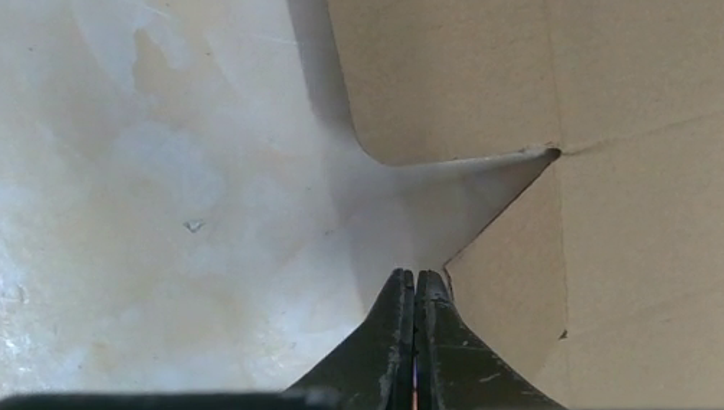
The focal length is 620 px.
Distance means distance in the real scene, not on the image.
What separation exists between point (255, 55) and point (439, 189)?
0.189 feet

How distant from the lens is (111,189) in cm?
14.9

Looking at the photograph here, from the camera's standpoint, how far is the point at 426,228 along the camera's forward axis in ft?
0.550

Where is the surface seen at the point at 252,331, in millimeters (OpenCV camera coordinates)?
(-28, 33, 166)

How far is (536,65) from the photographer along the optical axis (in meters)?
0.159

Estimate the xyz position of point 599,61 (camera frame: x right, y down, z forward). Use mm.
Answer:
(64, -39, 162)

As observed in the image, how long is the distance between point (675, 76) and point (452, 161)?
0.069 metres

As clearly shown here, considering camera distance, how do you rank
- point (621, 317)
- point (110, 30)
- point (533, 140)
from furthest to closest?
point (621, 317), point (533, 140), point (110, 30)

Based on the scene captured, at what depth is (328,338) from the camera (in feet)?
0.561

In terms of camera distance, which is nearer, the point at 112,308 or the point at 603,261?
the point at 112,308

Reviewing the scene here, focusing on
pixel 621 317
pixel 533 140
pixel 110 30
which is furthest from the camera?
pixel 621 317

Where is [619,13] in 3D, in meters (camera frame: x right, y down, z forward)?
(0.069, -0.051, 0.160)

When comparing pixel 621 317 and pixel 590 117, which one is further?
pixel 621 317

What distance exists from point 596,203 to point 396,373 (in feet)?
0.362

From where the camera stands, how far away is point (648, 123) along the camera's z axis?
17.1cm

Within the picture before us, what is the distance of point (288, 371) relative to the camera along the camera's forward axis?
171 mm

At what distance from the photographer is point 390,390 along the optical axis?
3.16 inches

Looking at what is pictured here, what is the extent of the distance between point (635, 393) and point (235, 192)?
14.3 centimetres

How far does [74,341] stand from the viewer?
15.8 cm

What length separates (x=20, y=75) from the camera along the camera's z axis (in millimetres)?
139

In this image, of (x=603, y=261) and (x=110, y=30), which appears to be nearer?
(x=110, y=30)

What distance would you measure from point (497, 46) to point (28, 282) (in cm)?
12.6

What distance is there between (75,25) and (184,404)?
126 mm
